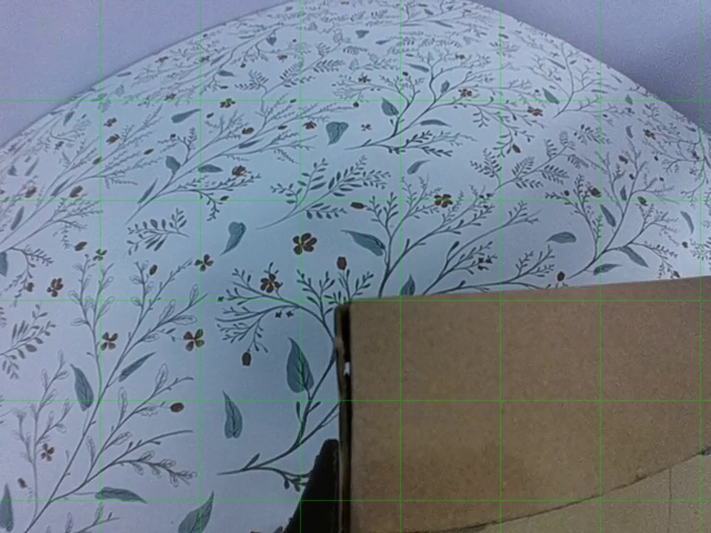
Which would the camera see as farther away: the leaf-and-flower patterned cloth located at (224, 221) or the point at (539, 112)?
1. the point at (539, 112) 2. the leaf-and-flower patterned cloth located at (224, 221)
1
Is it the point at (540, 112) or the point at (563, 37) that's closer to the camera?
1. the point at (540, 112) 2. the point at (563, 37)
1
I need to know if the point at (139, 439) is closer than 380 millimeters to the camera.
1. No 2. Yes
2
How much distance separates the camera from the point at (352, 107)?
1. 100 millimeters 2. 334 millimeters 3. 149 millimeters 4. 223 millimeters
2
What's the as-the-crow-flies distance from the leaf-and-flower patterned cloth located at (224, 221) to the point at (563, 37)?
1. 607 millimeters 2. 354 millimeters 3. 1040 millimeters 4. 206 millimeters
1
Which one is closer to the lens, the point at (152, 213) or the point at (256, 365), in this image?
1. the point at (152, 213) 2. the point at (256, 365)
2
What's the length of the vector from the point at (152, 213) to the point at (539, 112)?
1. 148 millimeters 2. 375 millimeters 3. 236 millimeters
2
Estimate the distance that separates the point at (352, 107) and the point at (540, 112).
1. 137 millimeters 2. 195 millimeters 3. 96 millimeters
2
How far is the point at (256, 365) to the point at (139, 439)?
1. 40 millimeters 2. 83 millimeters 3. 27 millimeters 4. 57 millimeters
2
